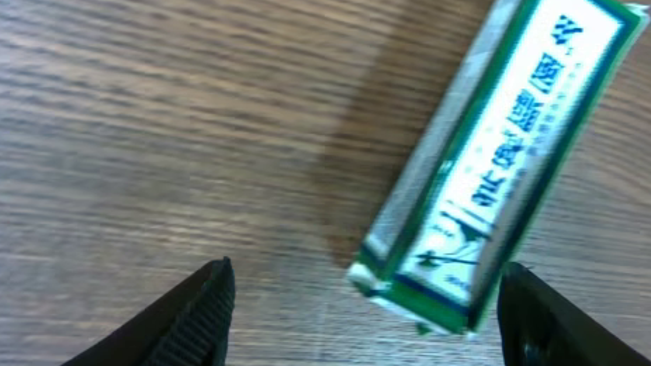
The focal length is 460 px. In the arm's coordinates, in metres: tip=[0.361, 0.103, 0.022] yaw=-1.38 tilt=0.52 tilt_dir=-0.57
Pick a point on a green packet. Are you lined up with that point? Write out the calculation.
Green packet: at (558, 33)
Going straight down, the gripper lands at: (319, 234)
Error right in the picture ≈ 0.055 m
Error up in the picture ≈ 0.054 m
Picture right, in the arm's axes = (cos(yaw), sin(yaw)) = (cos(-1.38), sin(-1.38)) = (0.190, -0.982)
Picture up, in the arm's axes = (-sin(yaw), cos(yaw)) = (0.982, 0.190)
Move = error right × picture right + error up × picture up = 0.055 × (0.190, -0.982) + 0.054 × (0.982, 0.190) = (0.063, -0.044) m
Goal = tip + move = (0.361, 0.103) + (0.063, -0.044) = (0.424, 0.059) m
Length of the move = √(0.063² + (-0.044)²) = 0.077 m
Lined up (within 0.02 m)? 0.077 ≥ 0.02, so no
